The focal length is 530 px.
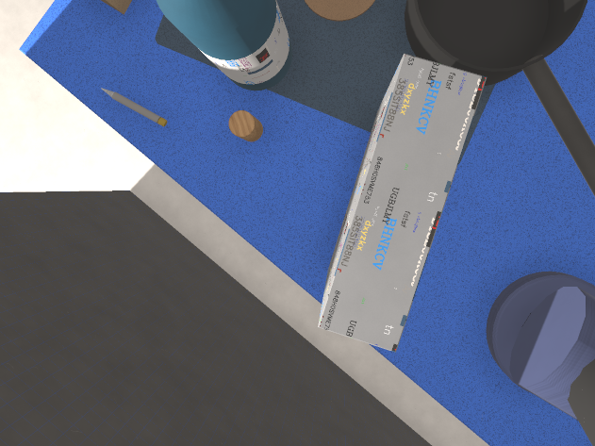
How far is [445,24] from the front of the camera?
2.020ft

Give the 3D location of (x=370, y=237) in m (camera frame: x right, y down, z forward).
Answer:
(0.051, 0.010, 0.373)

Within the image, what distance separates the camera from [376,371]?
4.604 feet

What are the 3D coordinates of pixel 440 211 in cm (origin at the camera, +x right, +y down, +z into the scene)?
(9.9, -0.8, 36.7)

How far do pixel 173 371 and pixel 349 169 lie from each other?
0.41 meters

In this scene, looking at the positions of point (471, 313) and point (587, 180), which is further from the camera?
point (471, 313)

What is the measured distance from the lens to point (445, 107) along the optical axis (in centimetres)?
36.2

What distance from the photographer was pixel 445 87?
36.2cm

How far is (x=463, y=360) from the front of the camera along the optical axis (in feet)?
2.11

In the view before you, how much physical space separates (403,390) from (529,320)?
0.92 m

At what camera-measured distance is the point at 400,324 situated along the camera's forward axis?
1.230 feet

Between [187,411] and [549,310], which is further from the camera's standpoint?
[187,411]

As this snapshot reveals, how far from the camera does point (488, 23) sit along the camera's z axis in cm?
61.2

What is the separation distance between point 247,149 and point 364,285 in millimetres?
324

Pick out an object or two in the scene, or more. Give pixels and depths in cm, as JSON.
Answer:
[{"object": "cylinder", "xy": [245, 125], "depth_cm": 58.3}, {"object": "pen", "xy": [137, 107], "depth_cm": 64.8}, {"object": "box", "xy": [398, 200], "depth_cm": 36.9}]

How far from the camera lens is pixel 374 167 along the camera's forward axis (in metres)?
0.37

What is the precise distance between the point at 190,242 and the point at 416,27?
98.2 centimetres

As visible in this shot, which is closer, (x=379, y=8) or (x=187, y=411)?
(x=379, y=8)
